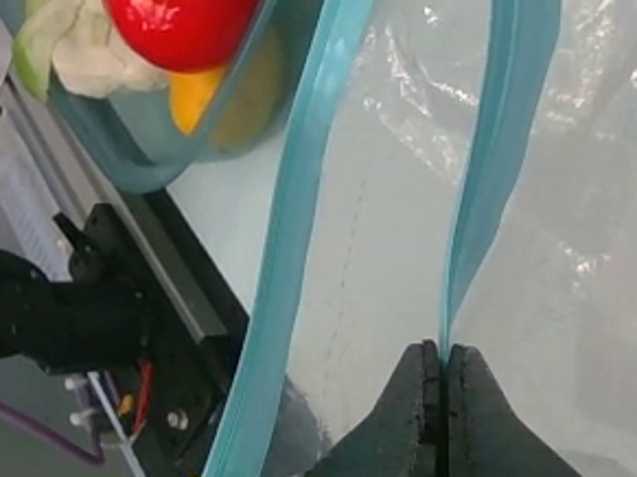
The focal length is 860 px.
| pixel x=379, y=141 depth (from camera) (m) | 0.473 |
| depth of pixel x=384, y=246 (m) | 0.469 |
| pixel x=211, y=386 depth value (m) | 0.572 |
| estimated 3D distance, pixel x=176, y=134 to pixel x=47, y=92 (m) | 0.112 |
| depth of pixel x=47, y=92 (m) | 0.606 |
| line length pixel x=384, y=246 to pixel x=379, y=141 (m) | 0.058 |
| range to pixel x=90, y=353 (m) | 0.586 |
